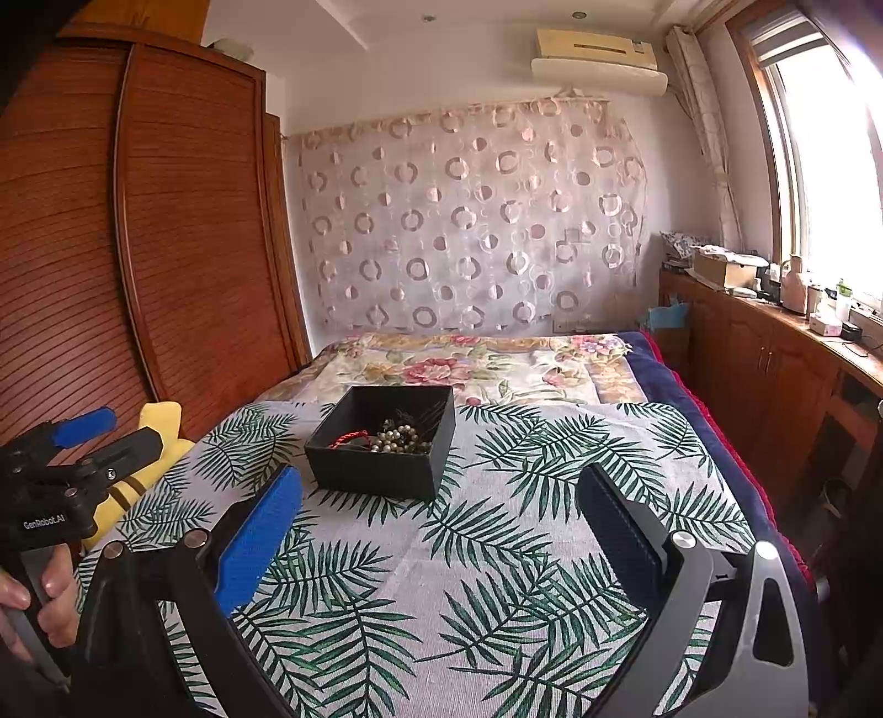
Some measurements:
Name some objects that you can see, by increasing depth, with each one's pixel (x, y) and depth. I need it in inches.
- black box: [430, 409], 15.4 in
- patterned curtain: [507, 218], 74.8 in

